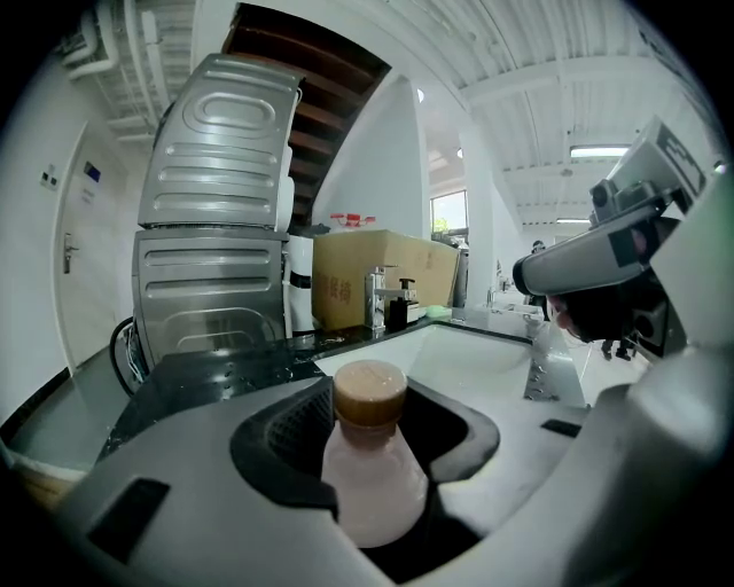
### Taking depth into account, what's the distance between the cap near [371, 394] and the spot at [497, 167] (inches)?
143 inches

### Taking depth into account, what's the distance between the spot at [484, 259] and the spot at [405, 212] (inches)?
37 inches

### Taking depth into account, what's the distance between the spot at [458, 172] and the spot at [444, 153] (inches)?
31 inches

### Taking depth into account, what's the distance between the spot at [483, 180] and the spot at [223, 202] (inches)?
78 inches

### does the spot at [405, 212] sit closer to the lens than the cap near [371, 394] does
no

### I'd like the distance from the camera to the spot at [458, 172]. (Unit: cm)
310 centimetres

